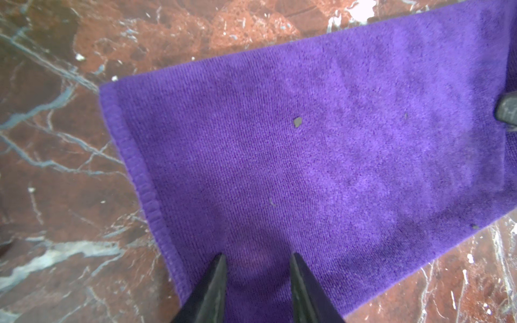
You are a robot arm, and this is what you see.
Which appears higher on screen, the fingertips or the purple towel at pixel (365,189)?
the purple towel at pixel (365,189)
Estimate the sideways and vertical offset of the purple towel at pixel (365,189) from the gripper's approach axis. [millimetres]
67 mm right, 23 mm up
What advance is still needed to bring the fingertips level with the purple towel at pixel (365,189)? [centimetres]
3.0 cm
